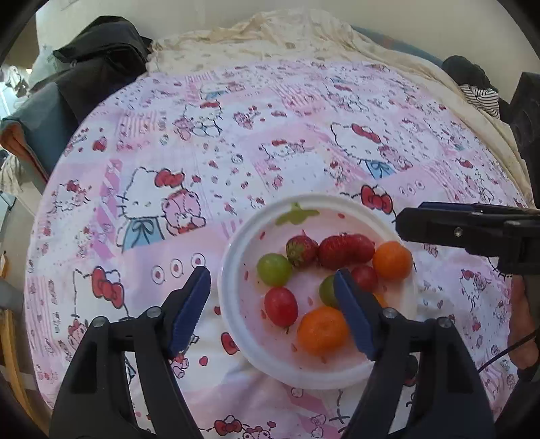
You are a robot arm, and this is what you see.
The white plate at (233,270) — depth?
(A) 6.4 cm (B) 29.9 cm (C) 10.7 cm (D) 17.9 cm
D
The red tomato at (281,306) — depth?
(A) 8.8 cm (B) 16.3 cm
B
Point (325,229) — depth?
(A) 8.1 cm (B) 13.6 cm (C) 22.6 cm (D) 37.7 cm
C
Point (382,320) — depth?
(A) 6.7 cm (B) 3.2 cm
A
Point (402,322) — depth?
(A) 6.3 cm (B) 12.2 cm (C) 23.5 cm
A
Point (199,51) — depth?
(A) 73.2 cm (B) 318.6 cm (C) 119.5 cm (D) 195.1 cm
A
